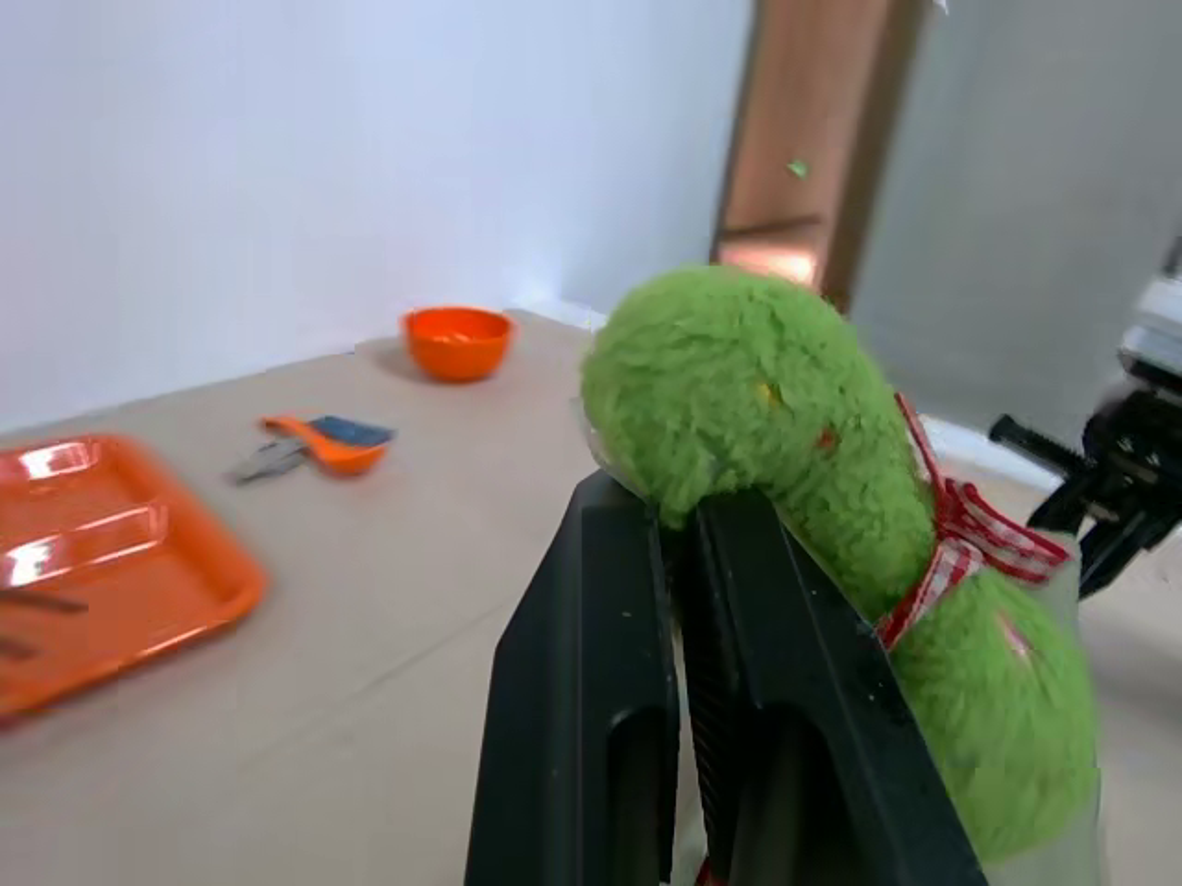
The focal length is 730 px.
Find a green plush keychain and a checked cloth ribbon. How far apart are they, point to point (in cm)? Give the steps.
Green plush keychain: at (811, 480), depth ~ 8.9 cm
Checked cloth ribbon: at (963, 528), depth ~ 9.9 cm
Difference in the image plane ~ 2.5 cm
Depth difference = 9.9 - 8.9 = 1.0 cm
Distance = sqrt(difference in the image plane**2 + depth difference**2) = sqrt(2.5**2 + 1.0**2) = 2.7 cm
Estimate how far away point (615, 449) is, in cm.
8.6
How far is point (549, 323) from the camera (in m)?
0.88
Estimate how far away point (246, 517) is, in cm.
45.8
